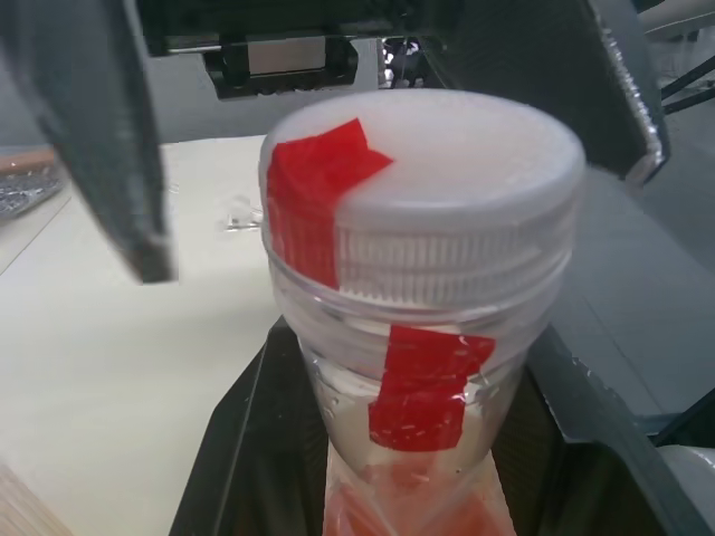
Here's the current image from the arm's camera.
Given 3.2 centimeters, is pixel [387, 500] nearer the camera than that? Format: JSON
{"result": false}
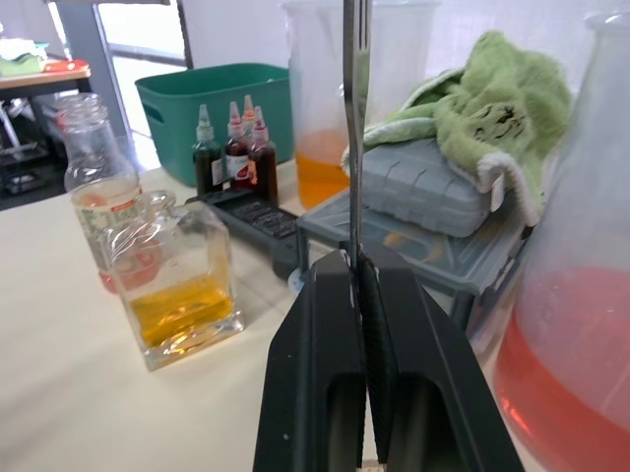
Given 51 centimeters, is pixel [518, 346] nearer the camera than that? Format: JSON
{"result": true}
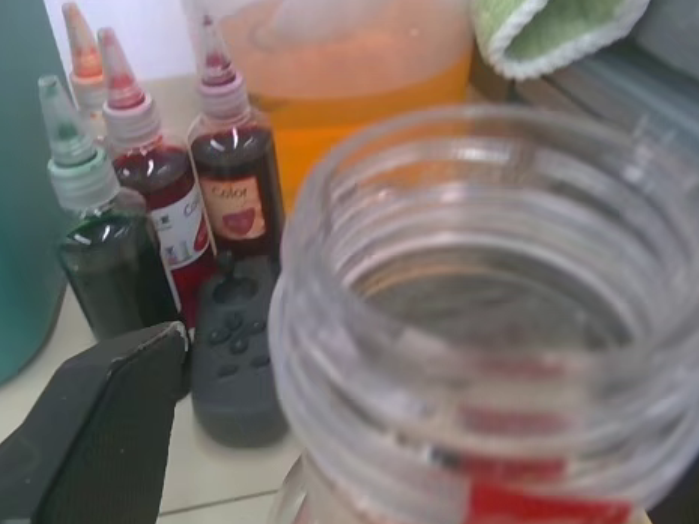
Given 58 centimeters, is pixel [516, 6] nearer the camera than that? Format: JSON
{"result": true}
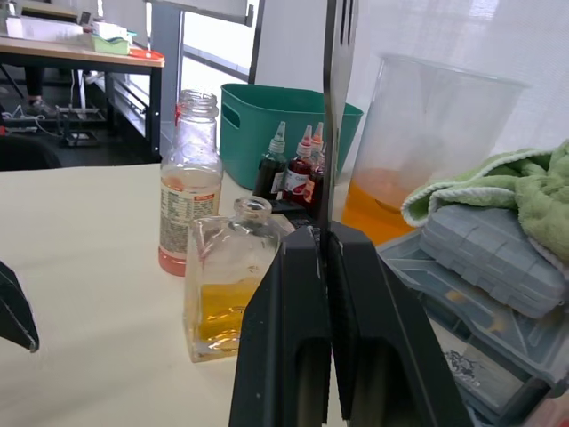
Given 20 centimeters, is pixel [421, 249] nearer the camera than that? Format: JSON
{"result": false}
